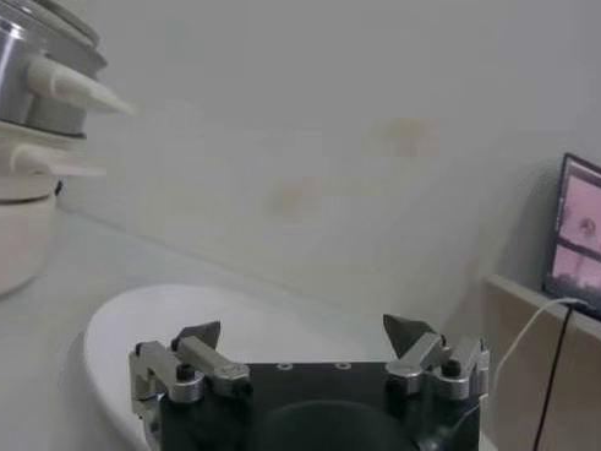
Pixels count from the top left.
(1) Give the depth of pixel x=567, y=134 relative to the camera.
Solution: Approximately 756 mm.
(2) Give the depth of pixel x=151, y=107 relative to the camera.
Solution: Approximately 646 mm.
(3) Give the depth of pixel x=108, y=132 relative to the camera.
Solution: Approximately 632 mm.
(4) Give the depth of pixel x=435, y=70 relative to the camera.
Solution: Approximately 695 mm.
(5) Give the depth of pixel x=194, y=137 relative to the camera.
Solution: Approximately 653 mm.
